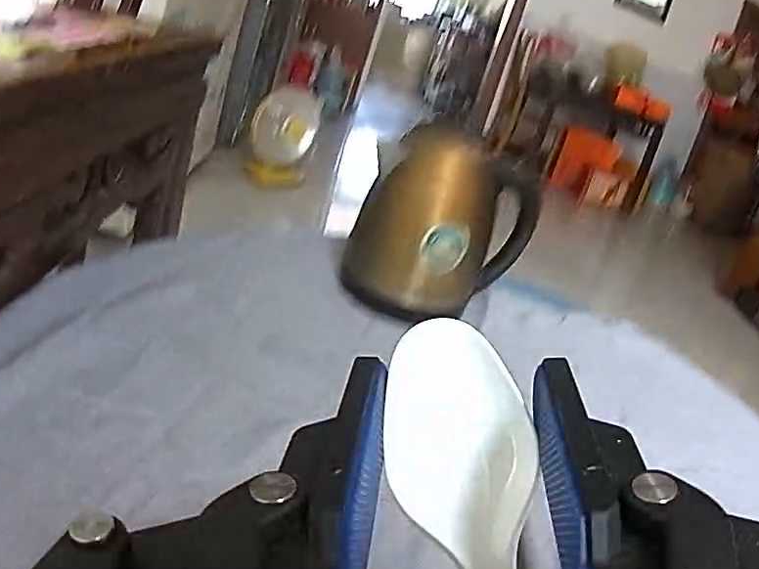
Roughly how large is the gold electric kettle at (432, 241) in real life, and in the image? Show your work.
Real size ≈ 20.6 cm
Edges: (388, 312), (488, 153)
Size in pixels = √((488 - 388)² + (312 - 153)²) = 188 px
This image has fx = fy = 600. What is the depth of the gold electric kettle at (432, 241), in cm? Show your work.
Depth = focal length × real size / size in pixels = 600 × 20.6 / 188 = 65.7 cm
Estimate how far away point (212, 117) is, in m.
2.492
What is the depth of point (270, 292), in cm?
62.0
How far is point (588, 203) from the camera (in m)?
4.142
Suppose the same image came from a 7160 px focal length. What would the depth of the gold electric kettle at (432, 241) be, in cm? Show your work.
Depth = focal length × real size / size in pixels = 7160 × 20.6 / 188 = 784.6 cm
